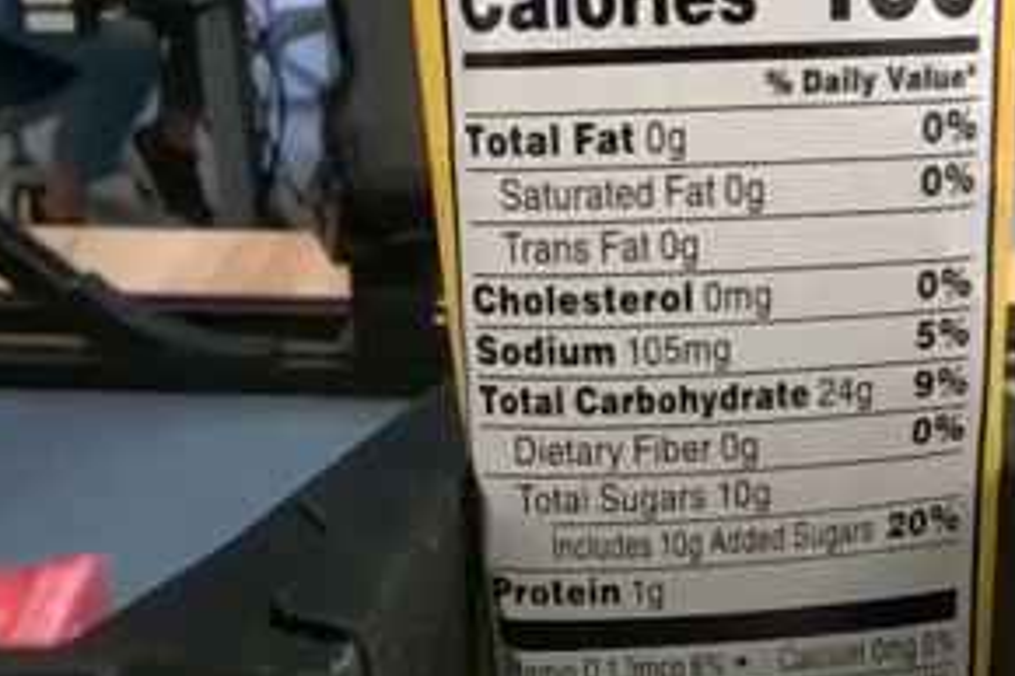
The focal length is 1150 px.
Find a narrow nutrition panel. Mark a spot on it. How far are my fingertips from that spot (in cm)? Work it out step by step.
Where the fingertips would meet: at (737, 421), depth ≈ 10.9 cm
Narrow nutrition panel: at (705, 201), depth ≈ 7.7 cm
Forward = object depth - fingertip depth = 7.7 - 10.9 = -3.2 cm
Right of the fingertips ≈ -0.5 cm
Down from the fingertips ≈ -2.0 cm
Straight-line distance = √(forward² + right² + down²) = √((-3.2)² + (-0.5)² + (-2.0)²) = 3.8 cm
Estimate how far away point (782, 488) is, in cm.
8.1
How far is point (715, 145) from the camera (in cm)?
7.6
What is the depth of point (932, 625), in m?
0.086
